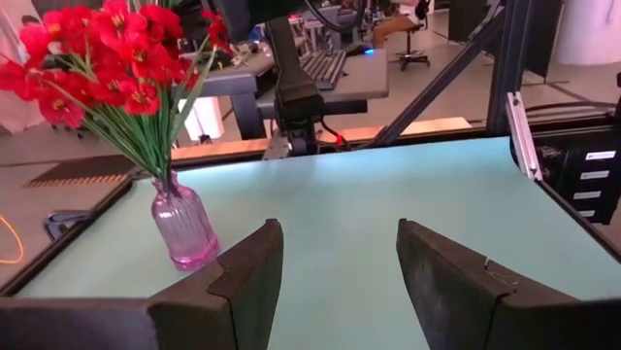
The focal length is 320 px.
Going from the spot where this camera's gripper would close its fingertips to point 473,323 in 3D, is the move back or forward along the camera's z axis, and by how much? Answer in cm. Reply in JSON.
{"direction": "back", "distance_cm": 4.5}

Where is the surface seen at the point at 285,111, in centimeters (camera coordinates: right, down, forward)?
(-4.8, -11.7, 55.3)

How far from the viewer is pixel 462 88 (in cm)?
329.5

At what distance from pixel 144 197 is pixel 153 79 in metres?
0.399

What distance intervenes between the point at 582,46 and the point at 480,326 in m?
4.809

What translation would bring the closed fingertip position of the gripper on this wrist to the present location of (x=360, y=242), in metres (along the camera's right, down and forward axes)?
(0.053, 0.067, 0.310)

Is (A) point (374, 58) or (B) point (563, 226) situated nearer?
(B) point (563, 226)

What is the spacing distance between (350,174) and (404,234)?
472 millimetres

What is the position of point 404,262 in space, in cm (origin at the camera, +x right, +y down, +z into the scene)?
(2.9, 2.7, 9.9)

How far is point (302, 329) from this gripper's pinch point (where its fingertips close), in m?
0.252

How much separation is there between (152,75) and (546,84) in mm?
4179

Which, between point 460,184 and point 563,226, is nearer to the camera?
point 563,226

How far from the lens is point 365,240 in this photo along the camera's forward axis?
1.377 ft

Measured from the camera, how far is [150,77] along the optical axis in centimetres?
28.0

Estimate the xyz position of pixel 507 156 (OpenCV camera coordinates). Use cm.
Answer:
(33.8, -3.8, 54.1)

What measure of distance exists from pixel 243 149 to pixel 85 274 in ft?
1.380

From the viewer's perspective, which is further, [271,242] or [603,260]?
[603,260]

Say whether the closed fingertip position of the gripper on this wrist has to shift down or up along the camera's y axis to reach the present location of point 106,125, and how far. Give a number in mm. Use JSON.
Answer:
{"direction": "up", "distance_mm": 72}

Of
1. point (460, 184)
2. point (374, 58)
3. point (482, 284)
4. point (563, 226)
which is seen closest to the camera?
point (482, 284)

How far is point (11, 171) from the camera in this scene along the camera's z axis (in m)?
3.484

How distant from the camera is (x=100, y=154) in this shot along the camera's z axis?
11.699 feet

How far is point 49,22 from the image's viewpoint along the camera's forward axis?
0.251 metres

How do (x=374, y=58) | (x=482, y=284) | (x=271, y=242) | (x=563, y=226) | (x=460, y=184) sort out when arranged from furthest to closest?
(x=374, y=58)
(x=460, y=184)
(x=563, y=226)
(x=271, y=242)
(x=482, y=284)

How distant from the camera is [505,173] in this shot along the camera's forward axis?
50.9 cm

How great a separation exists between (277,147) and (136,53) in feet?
1.466

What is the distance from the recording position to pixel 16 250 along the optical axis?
2154 millimetres

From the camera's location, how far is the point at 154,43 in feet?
0.875
